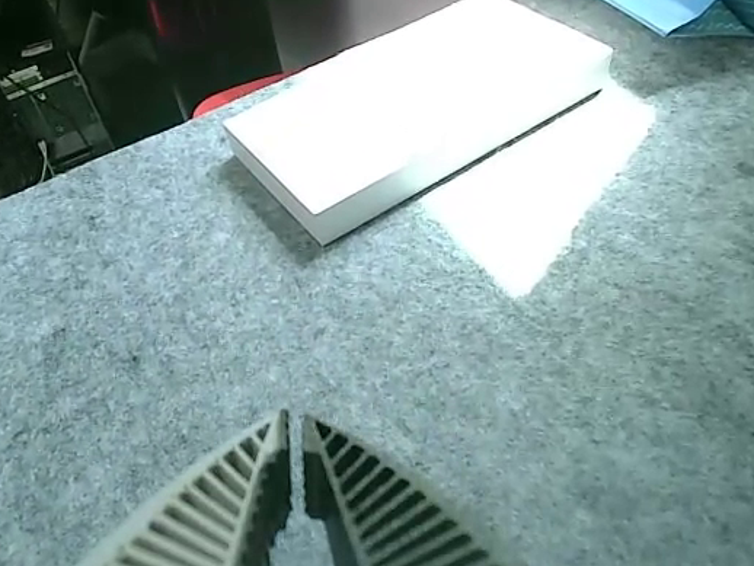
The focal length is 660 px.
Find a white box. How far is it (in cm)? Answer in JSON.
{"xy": [385, 118], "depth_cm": 34.2}
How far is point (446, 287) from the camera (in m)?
0.29
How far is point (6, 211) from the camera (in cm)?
37.8
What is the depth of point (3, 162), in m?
1.57
